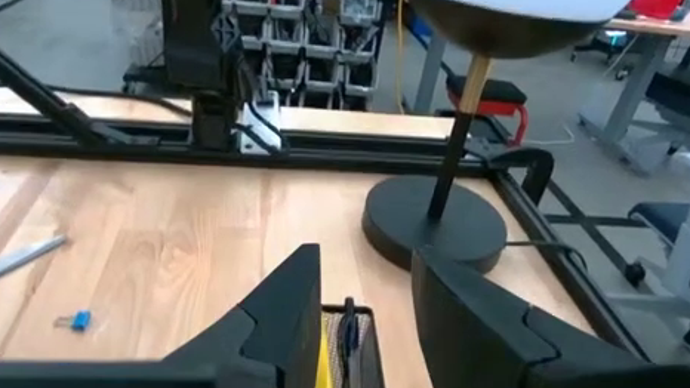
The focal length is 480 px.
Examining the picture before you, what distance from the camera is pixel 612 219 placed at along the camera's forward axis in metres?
2.167

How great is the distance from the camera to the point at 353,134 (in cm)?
65.0

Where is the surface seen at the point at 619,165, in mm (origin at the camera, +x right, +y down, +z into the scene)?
(1476, -157, 2638)

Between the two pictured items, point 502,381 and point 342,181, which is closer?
point 502,381

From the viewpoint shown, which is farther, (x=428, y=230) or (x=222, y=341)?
(x=428, y=230)

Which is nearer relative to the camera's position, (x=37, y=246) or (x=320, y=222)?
(x=37, y=246)

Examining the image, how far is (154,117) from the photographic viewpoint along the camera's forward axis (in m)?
0.641

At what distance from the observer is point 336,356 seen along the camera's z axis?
0.912 ft

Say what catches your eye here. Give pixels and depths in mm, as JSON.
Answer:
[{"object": "dark pen", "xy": [350, 336], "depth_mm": 279}]

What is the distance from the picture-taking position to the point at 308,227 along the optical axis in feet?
1.662

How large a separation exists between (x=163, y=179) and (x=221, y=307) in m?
0.203

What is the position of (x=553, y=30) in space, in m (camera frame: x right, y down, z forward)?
(0.147, -0.117, 0.343)

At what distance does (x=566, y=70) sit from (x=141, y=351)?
13.957ft

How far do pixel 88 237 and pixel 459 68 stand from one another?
3.059 m

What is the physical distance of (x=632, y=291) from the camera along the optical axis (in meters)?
1.771

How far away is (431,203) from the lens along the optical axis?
506 millimetres

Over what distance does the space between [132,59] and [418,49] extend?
1.887m

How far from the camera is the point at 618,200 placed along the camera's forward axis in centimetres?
231.7
